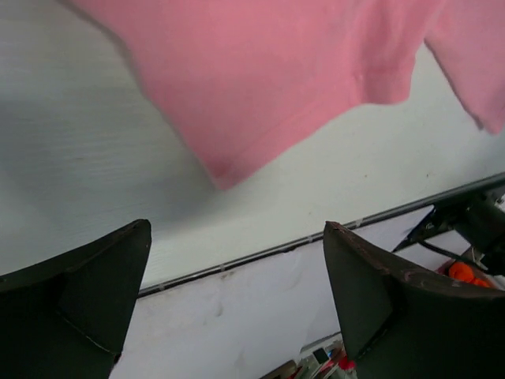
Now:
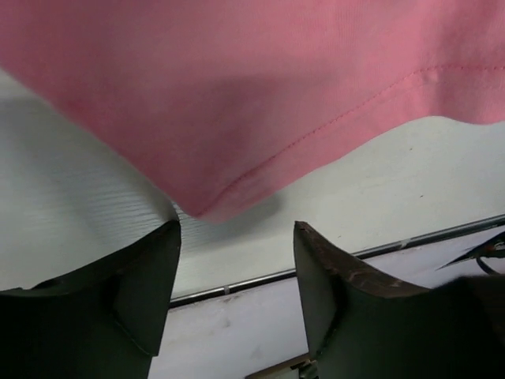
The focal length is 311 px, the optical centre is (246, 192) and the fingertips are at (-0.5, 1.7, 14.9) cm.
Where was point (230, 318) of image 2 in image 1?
[222, 303]
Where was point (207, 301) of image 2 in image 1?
[207, 278]
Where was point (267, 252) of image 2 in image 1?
[254, 229]
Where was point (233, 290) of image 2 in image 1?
[228, 268]
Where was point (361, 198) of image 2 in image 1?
[321, 176]
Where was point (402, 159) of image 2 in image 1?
[347, 141]
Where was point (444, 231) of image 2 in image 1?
[387, 212]
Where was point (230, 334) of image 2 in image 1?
[222, 325]
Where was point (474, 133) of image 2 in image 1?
[388, 119]
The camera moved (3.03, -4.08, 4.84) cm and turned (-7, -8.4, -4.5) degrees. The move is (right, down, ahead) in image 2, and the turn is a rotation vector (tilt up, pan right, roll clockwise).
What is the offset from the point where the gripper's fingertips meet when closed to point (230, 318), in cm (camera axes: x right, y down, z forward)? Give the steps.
Same point in image 1: (222, 303)
Lens distortion: small
Without the rotation = (222, 303) rotated by (7, 8.4, 4.5) degrees = (261, 261)
Disparity in y = 261 - 318 = -57 px
Pixels from centre = 261 - 192 = 69 px
Depth = (focal length * move down - pixels from centre * move ahead) / disparity = (311 * (-4.08) - 69 * 4.84) / (-57) = (-1268.88 - 333.96) / (-57) = -1602.84 / (-57) = 28.1 cm
Right of the camera = (x - centre x) * depth / focal length = (230 - 246) * 28.1 / 311 = -1.4 cm
Down from the camera = (y - centre y) * depth / focal length = (318 - 192) * 28.1 / 311 = 11.4 cm
Offset = (right, down, depth) - fingertips = (-1.4, 11.4, 28.1) - (-0.5, 1.7, 14.9) = (-0.9, 9.7, 13.2) cm
If I closed now, would that point be between the fingertips? no
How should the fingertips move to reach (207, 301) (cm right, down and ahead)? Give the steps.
Same point in image 1: (207, 278)
Lens distortion: small
Without the rotation = (207, 278) rotated by (7, 8.4, 4.5) degrees = (248, 236)
Disparity in y = 236 - 301 = -65 px
Pixels from centre = 236 - 192 = 44 px
Depth = (focal length * move down - pixels from centre * move ahead) / disparity = (311 * (-4.08) - 44 * 4.84) / (-65) = (-1268.88 - 212.96) / (-65) = -1481.84 / (-65) = 22.8 cm
Right of the camera = (x - centre x) * depth / focal length = (207 - 246) * 22.8 / 311 = -2.9 cm
Down from the camera = (y - centre y) * depth / focal length = (301 - 192) * 22.8 / 311 = 8.0 cm
Offset = (right, down, depth) - fingertips = (-2.9, 8.0, 22.8) - (-0.5, 1.7, 14.9) = (-2.4, 6.3, 7.9) cm
If I closed now, would that point be between the fingertips? no
